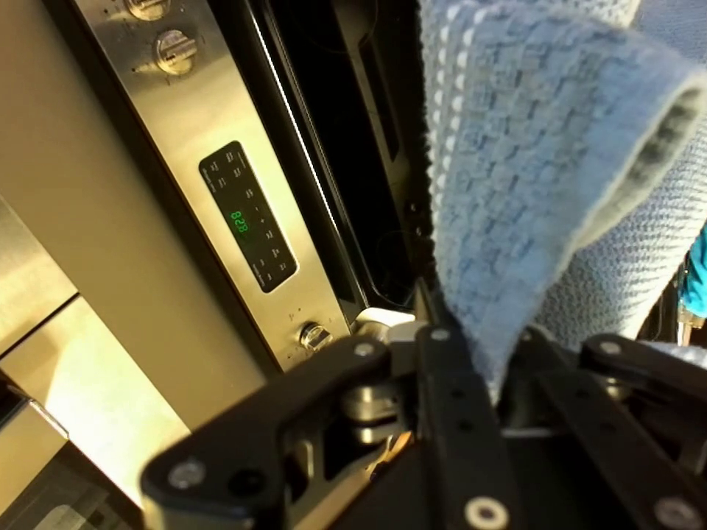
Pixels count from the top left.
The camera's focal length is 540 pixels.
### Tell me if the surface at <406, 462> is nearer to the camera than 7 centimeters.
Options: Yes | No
No

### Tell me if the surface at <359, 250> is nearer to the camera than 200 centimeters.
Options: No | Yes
Yes

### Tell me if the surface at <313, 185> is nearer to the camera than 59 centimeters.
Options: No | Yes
No

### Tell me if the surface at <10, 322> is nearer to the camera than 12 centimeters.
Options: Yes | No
No

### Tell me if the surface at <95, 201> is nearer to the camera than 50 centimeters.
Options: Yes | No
No

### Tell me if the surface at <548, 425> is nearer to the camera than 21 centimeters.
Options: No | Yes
Yes

